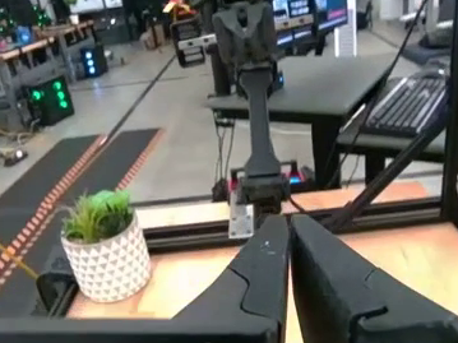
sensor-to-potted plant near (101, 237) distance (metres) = 0.688
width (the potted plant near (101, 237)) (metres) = 0.124
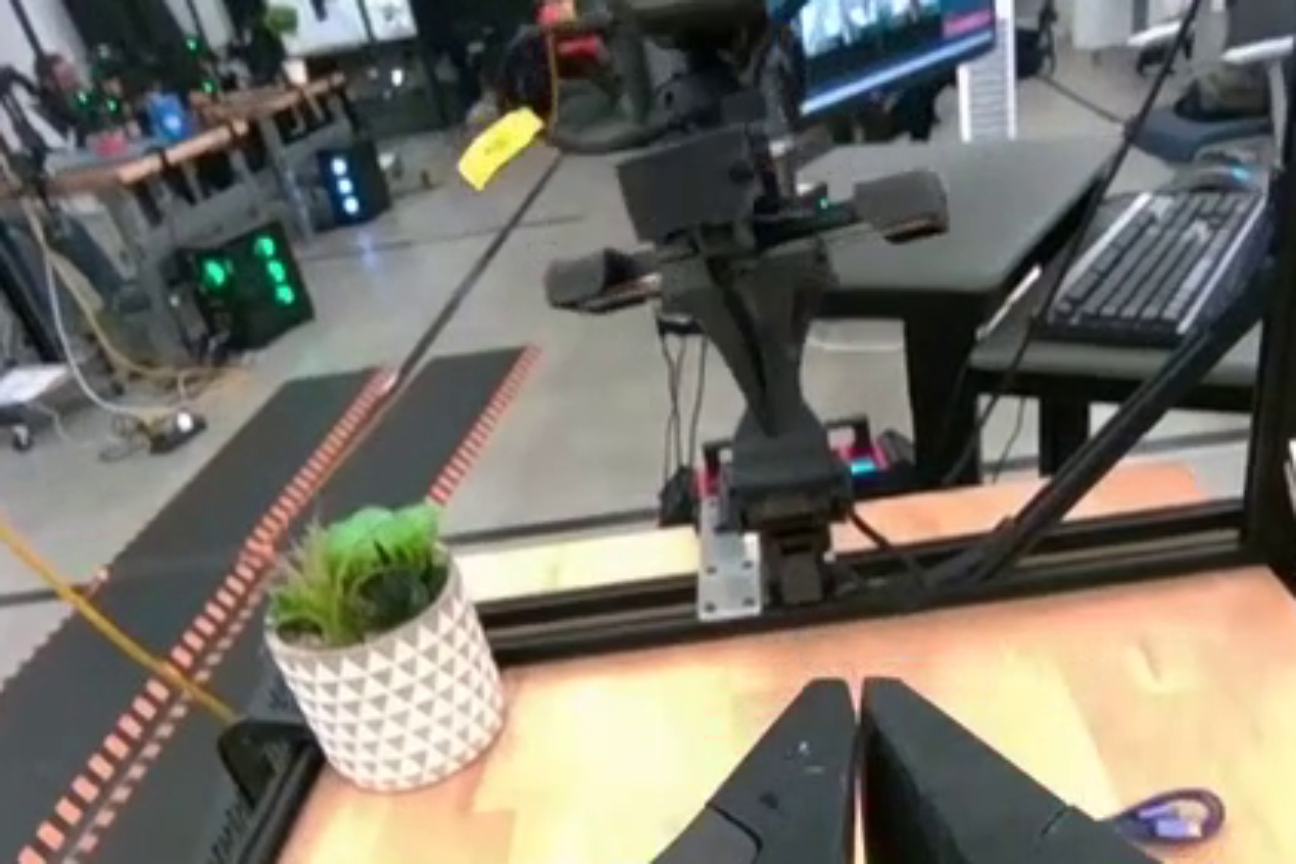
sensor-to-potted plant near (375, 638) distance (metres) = 0.620
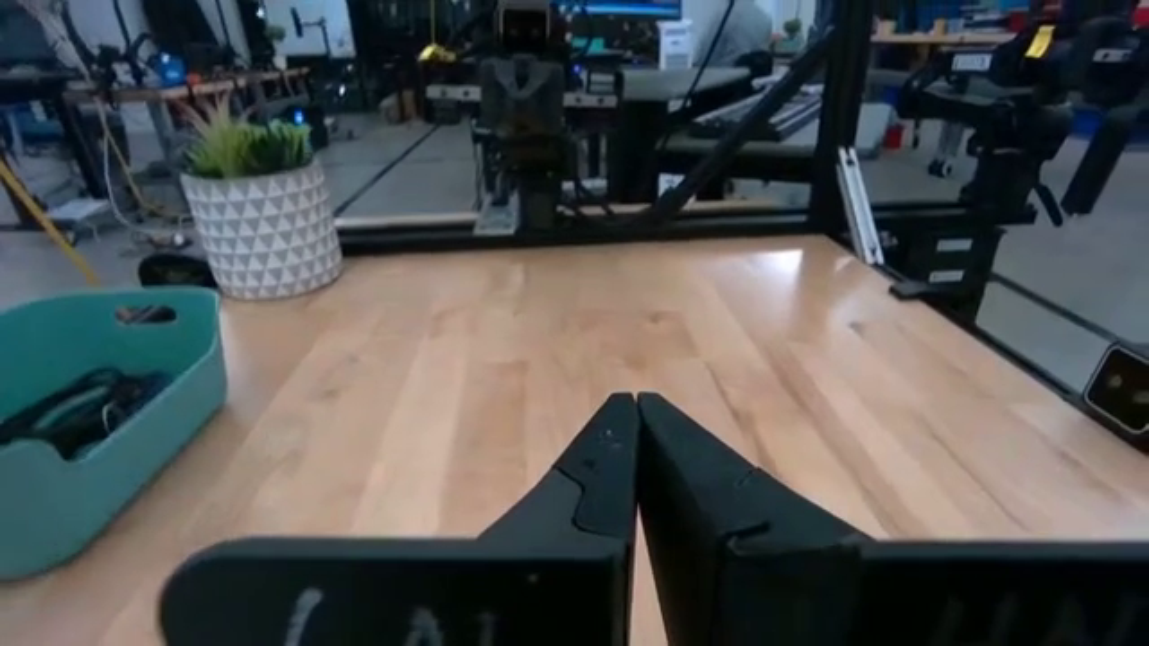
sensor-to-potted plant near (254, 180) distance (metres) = 0.545
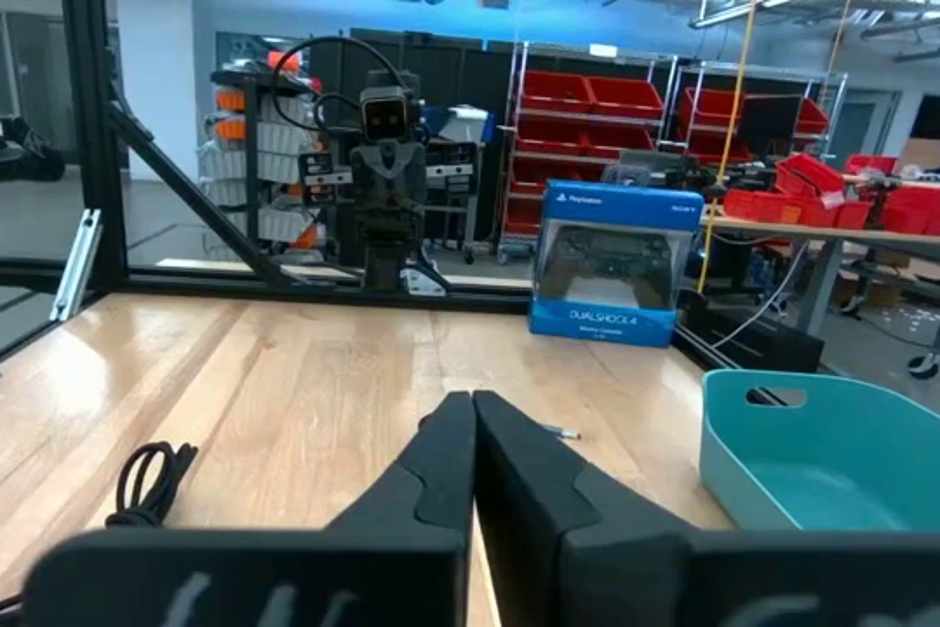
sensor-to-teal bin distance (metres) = 0.419
